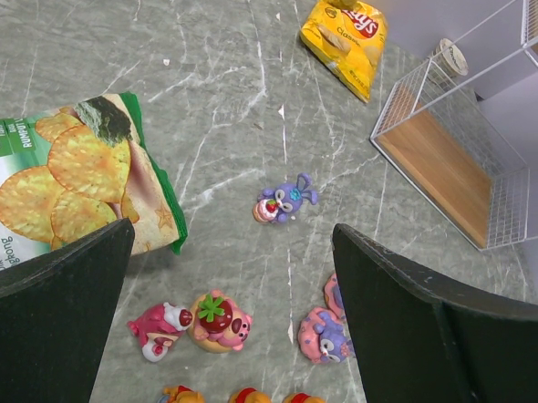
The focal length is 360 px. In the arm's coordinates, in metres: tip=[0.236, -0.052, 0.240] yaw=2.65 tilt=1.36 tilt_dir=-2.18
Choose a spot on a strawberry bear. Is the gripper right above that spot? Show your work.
Strawberry bear: at (217, 322)
Where the gripper would land: (117, 297)
Error right in the image ≈ 0.081 m
Error up in the image ≈ -0.020 m
Image right, in the arm's axes = (cos(yaw), sin(yaw)) = (cos(2.65), sin(2.65)) = (-0.882, 0.472)
Image up, in the arm's axes = (-sin(yaw), cos(yaw)) = (-0.472, -0.882)
Move = error right × image right + error up × image up = 0.081 × (-0.882, 0.472) + (-0.020) × (-0.472, -0.882) = (-0.062, 0.056) m
Target = tip + move = (0.236, -0.052) + (-0.062, 0.056) = (0.174, 0.004) m
Length of the move = √((-0.062)² + 0.056²) = 0.084 m
Lined up (within 0.02 m)? 0.084 ≥ 0.02, so no
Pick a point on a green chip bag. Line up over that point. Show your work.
Green chip bag: at (46, 185)
Where the gripper would land: (117, 297)
Error right in the image ≈ -0.077 m
Error up in the image ≈ 0.059 m
Image right, in the arm's axes = (cos(yaw), sin(yaw)) = (cos(2.65), sin(2.65)) = (-0.882, 0.472)
Image up, in the arm's axes = (-sin(yaw), cos(yaw)) = (-0.472, -0.882)
Move = error right × image right + error up × image up = -0.077 × (-0.882, 0.472) + 0.059 × (-0.472, -0.882) = (0.040, -0.088) m
Target = tip + move = (0.236, -0.052) + (0.040, -0.088) = (0.276, -0.140) m
Length of the move = √(0.040² + (-0.088)²) = 0.097 m
Lined up before the move (within 0.02 m)? 0.097 ≥ 0.02, so no
